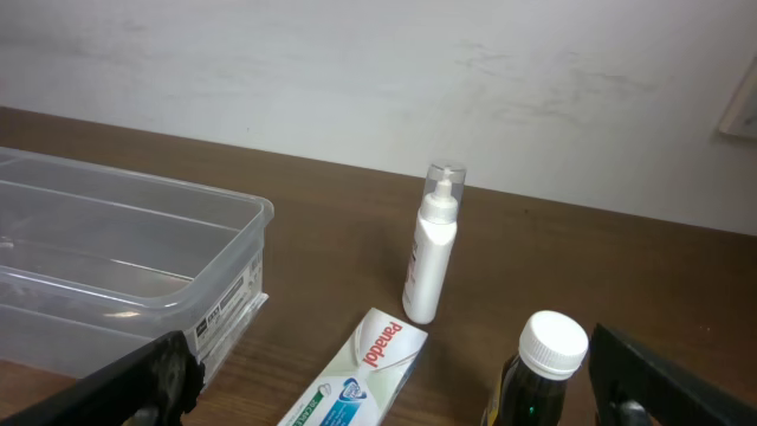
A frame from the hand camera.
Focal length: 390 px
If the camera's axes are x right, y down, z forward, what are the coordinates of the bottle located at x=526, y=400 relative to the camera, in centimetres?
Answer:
(7.8, 9.7, 19.7)
